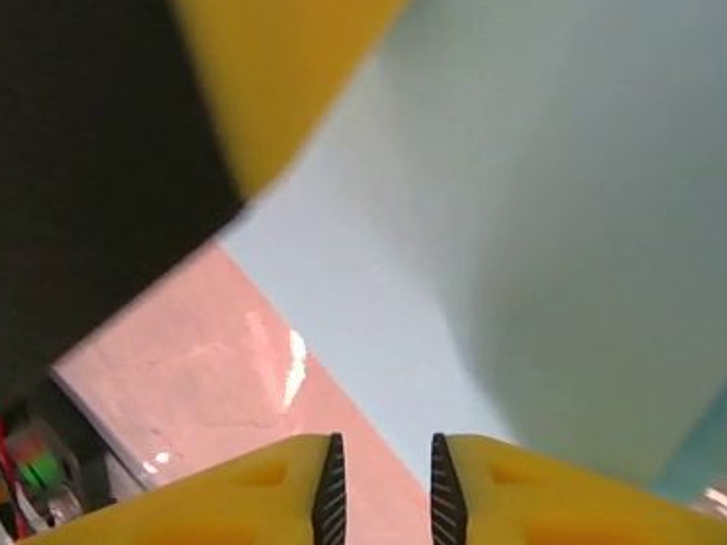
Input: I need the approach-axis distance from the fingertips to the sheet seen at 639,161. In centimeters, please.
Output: To be level with the sheet seen at 639,161, the gripper must still advance 0.6 centimeters.
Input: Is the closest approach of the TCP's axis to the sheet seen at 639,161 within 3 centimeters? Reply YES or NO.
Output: NO
